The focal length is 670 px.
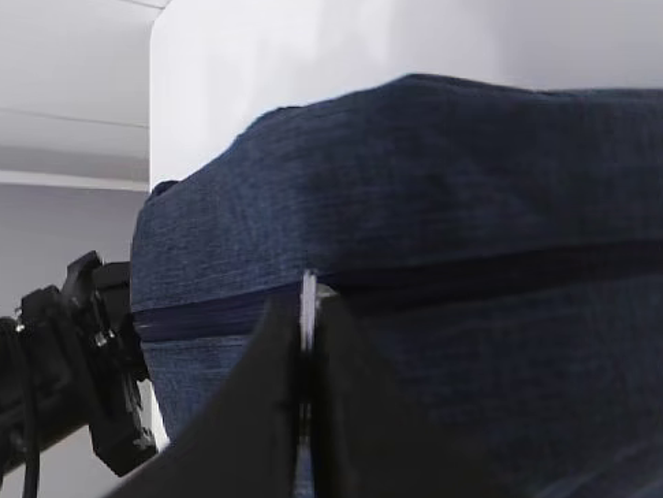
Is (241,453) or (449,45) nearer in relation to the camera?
(241,453)

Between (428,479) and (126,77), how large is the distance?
3.263ft

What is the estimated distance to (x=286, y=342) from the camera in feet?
0.326

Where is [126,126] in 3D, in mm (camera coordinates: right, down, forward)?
(-360, -215, 1157)

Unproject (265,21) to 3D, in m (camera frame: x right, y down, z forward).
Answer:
(-0.059, -0.206, 0.595)

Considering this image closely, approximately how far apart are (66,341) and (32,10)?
0.561 metres

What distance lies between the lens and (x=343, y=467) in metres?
0.072

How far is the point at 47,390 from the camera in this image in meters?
0.363

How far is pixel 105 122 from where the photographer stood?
44.34 inches

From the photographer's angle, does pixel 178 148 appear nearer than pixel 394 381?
No

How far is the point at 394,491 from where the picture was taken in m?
0.067

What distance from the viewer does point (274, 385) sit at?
0.089 metres

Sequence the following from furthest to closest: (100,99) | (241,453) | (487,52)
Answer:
1. (100,99)
2. (487,52)
3. (241,453)

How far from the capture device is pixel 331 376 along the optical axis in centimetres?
9.1

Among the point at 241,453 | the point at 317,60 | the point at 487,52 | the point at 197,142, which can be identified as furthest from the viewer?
the point at 197,142

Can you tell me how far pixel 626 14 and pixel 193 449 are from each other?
31.0cm

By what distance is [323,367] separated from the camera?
9.5cm

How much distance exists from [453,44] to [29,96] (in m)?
0.788

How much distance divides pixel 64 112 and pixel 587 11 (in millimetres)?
923

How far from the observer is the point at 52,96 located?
3.262 ft

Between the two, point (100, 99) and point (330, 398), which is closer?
point (330, 398)

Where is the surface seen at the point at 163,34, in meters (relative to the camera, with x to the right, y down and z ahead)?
(-0.208, -0.265, 0.812)

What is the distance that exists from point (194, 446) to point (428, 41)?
1.262 ft
